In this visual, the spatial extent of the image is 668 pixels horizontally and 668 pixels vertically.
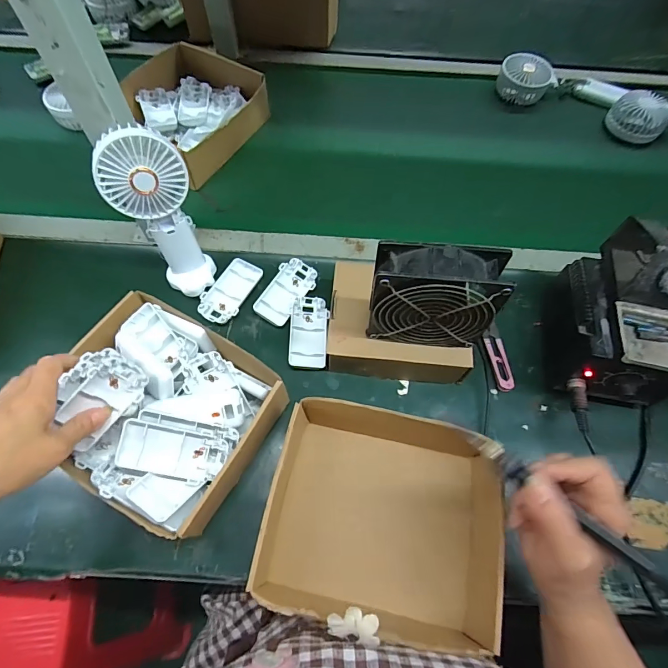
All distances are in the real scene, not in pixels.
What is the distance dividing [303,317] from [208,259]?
6.07 inches

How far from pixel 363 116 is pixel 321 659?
2.718 feet

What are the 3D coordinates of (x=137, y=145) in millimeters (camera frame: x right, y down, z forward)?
(-190, -181, 385)

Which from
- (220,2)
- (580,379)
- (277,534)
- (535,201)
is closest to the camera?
(277,534)

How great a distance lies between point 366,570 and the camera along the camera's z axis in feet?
1.316

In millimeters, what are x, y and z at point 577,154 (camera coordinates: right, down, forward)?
(430, -316, 715)

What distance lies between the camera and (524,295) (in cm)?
55.5

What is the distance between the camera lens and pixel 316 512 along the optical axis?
1.366ft

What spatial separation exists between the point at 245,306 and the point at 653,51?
102.0cm

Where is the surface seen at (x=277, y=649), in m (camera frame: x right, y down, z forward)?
(-0.040, 0.225, 0.266)

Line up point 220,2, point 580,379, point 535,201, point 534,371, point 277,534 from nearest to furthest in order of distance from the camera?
point 277,534 < point 580,379 < point 534,371 < point 535,201 < point 220,2

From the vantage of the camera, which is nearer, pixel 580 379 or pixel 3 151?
pixel 580 379

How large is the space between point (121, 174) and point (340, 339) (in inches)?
11.06

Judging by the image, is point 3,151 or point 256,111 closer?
point 256,111

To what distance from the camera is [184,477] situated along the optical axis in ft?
1.185

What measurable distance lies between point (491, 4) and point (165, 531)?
118.5 cm

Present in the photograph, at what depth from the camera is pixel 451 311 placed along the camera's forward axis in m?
0.377

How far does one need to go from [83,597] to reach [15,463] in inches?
19.85

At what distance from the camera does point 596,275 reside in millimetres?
458

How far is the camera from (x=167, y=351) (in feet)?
1.365

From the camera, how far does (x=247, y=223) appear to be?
2.695ft

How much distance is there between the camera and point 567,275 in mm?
478

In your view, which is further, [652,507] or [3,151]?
[3,151]
